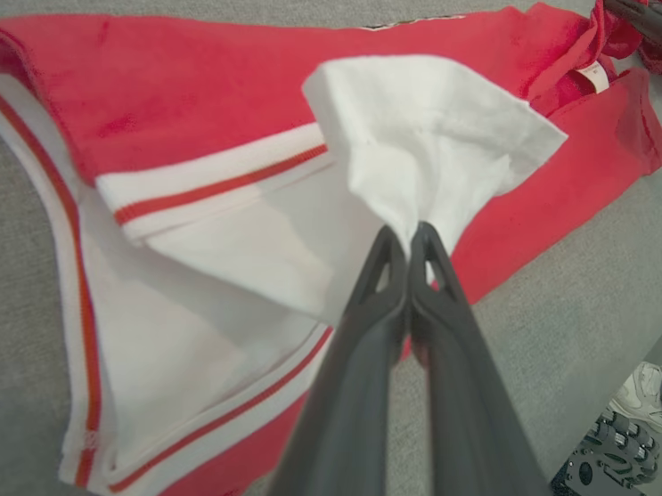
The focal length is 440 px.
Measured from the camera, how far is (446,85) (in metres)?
0.10

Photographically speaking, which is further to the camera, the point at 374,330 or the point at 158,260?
the point at 158,260

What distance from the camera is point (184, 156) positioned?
155 mm

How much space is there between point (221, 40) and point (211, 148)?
49 millimetres

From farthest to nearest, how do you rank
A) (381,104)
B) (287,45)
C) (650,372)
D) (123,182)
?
(650,372) > (287,45) > (123,182) > (381,104)

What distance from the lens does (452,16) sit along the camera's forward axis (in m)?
0.25

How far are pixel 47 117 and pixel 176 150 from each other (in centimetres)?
4.1

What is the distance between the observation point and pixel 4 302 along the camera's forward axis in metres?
0.14

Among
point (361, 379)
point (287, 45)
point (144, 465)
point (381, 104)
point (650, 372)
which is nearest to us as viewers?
point (361, 379)

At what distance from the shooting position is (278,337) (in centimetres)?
15.5

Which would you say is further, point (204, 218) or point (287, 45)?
point (287, 45)

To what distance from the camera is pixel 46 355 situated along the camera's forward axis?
0.14m

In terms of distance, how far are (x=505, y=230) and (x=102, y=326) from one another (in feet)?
0.59

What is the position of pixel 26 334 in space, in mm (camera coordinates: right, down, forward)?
(-89, 25, 140)

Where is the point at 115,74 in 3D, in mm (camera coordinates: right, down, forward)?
(-72, -58, 150)

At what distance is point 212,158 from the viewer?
15.9 cm

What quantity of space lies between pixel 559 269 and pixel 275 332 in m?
0.19

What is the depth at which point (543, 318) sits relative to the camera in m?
0.24

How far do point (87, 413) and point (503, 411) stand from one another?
130 mm

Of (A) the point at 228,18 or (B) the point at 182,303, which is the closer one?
(B) the point at 182,303

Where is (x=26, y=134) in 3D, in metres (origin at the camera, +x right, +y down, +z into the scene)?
(-0.098, -0.037, 0.148)

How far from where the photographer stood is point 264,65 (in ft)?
0.59

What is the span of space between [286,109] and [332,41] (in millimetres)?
49
